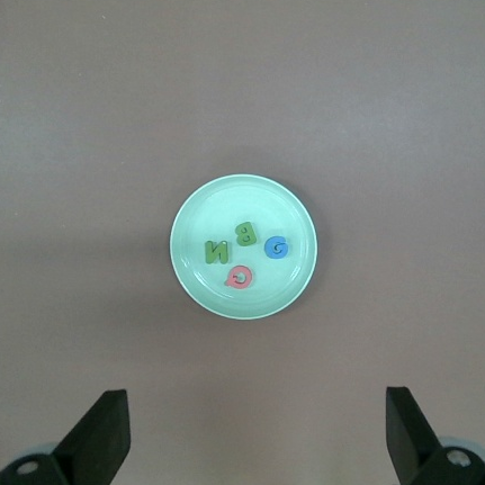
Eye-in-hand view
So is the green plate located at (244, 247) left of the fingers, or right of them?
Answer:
Left.
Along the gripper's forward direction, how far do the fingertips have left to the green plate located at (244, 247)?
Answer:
17.5 in.
